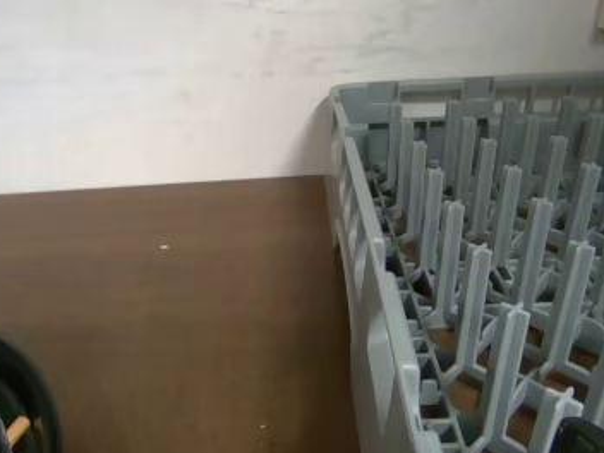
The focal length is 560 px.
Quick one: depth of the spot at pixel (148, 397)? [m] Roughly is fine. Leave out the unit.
0.34
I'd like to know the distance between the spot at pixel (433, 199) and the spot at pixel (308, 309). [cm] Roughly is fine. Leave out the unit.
12
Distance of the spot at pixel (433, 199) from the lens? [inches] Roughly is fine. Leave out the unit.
17
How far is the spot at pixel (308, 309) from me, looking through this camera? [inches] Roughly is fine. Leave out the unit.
17
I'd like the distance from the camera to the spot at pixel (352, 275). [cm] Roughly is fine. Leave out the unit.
35
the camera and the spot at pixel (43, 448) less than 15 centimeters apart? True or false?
False
